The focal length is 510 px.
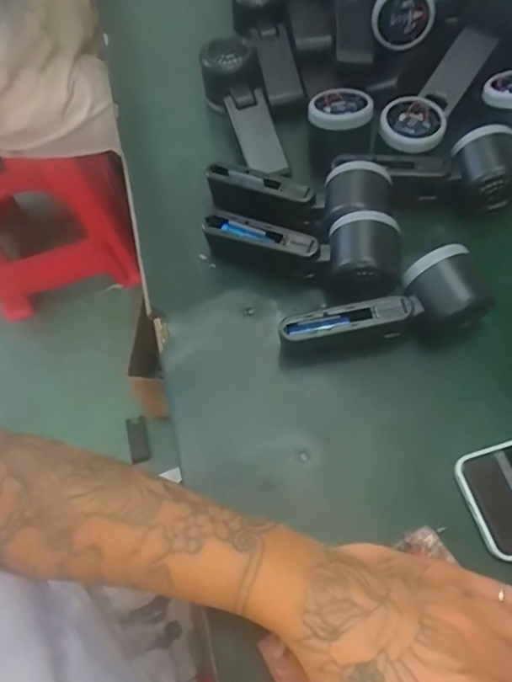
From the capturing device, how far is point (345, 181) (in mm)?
430

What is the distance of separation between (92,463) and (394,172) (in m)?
0.341

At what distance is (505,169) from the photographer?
43.7 cm

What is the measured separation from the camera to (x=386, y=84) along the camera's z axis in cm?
51.1

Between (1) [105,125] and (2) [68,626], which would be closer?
(2) [68,626]

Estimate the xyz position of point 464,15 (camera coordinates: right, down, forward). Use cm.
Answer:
(20.0, -31.2, 49.1)

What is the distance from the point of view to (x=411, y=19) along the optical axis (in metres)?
0.500

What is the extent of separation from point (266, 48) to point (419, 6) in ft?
0.512

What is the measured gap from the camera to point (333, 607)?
0.876 ft

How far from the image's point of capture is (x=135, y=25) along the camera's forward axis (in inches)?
25.38

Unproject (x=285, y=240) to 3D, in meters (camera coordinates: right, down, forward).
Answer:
(0.024, -0.082, 0.416)

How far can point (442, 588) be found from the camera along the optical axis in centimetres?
27.5

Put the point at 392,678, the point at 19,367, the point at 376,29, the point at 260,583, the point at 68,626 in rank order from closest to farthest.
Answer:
the point at 392,678
the point at 260,583
the point at 68,626
the point at 376,29
the point at 19,367

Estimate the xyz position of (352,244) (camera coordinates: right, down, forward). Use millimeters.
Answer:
(76, -76, 405)

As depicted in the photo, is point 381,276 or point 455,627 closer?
point 455,627

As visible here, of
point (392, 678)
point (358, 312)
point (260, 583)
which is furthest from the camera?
point (358, 312)

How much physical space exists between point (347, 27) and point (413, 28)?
0.215ft

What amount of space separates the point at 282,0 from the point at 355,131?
0.208 m

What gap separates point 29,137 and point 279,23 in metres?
0.525

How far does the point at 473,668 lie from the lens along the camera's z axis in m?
0.241

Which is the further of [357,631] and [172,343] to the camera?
[172,343]

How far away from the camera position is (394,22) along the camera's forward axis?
504 millimetres

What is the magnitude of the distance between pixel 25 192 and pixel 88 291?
0.993 feet
